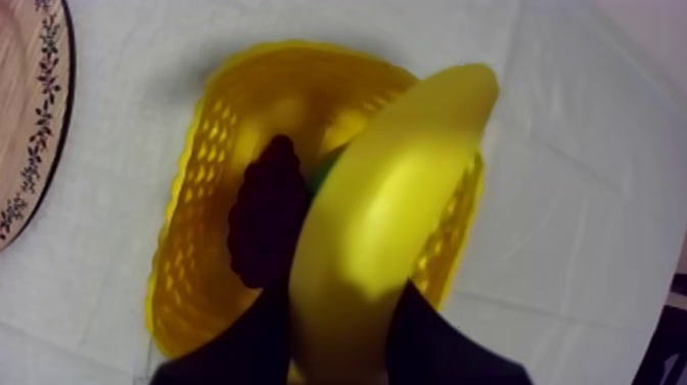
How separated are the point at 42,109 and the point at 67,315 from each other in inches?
6.87

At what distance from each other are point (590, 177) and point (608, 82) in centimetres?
12.0

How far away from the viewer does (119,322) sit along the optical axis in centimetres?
28.0

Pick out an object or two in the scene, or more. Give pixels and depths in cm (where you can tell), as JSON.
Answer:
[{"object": "banana", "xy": [388, 225]}, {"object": "yellow basket", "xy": [189, 277], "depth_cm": 25.2}]

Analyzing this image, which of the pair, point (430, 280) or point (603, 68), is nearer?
point (430, 280)

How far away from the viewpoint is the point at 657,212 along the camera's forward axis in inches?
17.59

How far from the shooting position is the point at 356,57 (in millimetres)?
208

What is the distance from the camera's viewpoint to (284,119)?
296 mm

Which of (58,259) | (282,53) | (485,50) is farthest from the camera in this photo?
(485,50)

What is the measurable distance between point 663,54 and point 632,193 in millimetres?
218

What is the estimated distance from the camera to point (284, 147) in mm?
284

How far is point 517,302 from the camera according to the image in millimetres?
383

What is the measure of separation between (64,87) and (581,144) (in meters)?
0.50

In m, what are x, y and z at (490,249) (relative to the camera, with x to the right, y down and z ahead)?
(0.130, 0.053, 0.364)

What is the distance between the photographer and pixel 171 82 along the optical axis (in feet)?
0.90

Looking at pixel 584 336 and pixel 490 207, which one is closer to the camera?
pixel 490 207

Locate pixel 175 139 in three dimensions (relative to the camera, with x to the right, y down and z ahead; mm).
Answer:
(-137, -42, 280)

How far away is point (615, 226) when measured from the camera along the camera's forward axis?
418 mm
